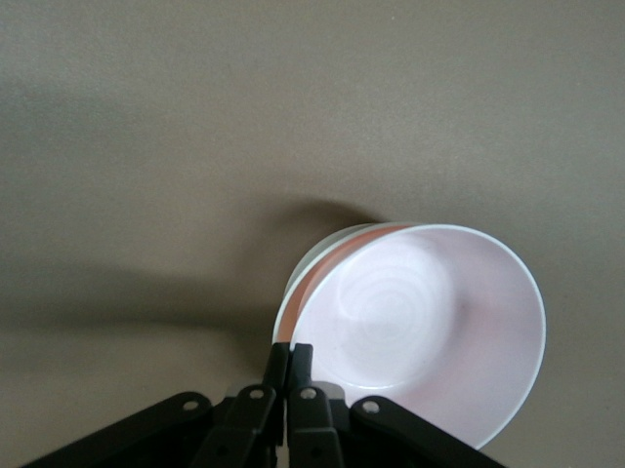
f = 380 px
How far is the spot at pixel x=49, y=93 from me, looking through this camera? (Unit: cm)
16.4
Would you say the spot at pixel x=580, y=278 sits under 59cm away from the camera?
Yes
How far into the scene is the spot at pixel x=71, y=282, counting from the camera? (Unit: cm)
18.5
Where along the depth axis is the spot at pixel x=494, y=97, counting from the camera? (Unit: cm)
20.4
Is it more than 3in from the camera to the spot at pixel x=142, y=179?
Yes
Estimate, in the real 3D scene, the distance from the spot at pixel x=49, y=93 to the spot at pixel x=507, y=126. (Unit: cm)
22.8
